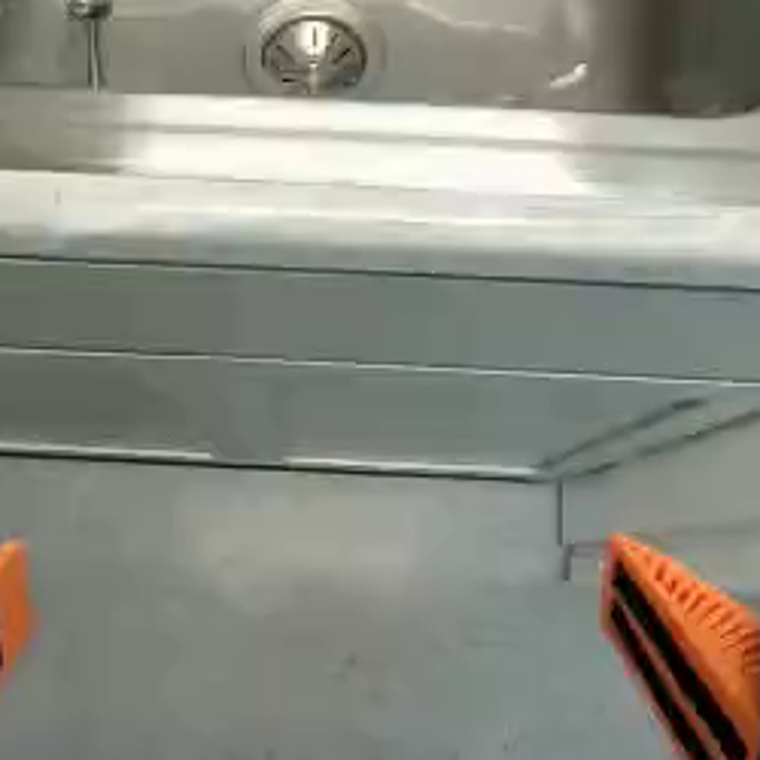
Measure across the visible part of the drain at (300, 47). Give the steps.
Physical size ~ 9.4 cm
Endpoints: (253, 47), (369, 47)
Apparent size = 369 - 253 = 116 px
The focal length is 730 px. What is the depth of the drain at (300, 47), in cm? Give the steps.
Depth = focal length * physical size / apparent size = 730 * 9.4 / 116 = 59.2 cm
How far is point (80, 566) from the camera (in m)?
1.112
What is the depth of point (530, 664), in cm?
108.2
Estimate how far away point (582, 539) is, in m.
1.032
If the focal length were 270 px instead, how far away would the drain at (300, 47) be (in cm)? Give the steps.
Depth = focal length * physical size / apparent size = 270 * 9.4 / 116 = 21.9 cm
